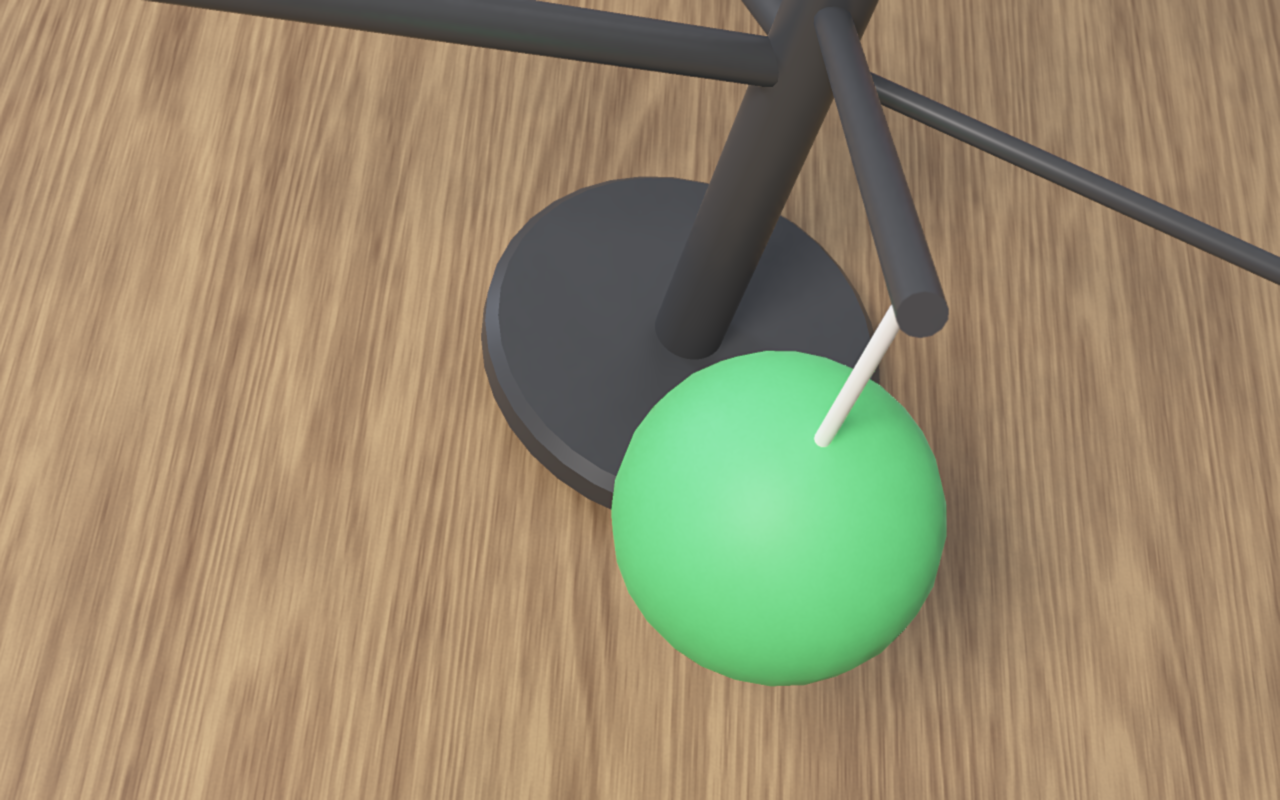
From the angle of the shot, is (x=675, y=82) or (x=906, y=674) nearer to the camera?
(x=906, y=674)

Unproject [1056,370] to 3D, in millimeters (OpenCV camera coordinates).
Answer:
(121, -9, 515)

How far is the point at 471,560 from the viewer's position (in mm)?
442

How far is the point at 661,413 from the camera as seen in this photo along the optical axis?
1.065 ft

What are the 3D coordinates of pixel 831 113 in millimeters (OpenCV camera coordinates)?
(59, -89, 549)

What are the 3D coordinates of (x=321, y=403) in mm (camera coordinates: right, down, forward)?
(-82, 1, 456)

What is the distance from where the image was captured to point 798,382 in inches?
12.46

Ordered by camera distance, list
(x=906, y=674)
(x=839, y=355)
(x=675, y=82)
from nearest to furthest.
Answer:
(x=906, y=674) < (x=839, y=355) < (x=675, y=82)

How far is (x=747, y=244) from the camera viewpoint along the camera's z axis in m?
0.429

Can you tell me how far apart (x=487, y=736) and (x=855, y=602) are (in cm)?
14.0

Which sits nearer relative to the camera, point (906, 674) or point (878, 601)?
point (878, 601)

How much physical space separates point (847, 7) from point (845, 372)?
0.275ft

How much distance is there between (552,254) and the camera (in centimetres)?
48.0

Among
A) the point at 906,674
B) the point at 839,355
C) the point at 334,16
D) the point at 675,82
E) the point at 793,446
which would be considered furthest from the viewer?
the point at 675,82

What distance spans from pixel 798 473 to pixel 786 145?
0.117 meters

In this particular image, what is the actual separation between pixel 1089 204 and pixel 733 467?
0.933ft

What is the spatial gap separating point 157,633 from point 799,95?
7.57 inches

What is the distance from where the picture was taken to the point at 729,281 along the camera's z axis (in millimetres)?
442

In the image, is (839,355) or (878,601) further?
(839,355)

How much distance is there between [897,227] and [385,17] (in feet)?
0.387

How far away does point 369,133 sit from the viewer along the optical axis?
50.6 cm

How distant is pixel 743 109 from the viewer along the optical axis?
40.0cm

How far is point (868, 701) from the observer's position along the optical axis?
44.5cm
